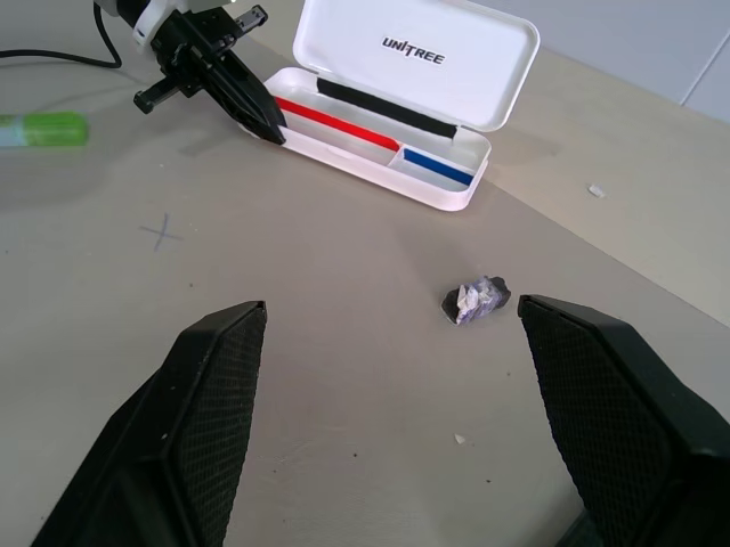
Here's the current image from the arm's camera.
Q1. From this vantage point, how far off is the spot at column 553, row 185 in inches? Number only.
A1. 14.6

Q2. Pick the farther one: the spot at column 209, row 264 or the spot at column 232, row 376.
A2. spot at column 209, row 264

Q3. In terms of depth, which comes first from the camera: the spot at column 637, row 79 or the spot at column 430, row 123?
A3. spot at column 430, row 123

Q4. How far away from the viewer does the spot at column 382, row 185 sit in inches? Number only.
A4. 13.1

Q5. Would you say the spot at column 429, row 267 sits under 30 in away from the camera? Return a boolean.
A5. true

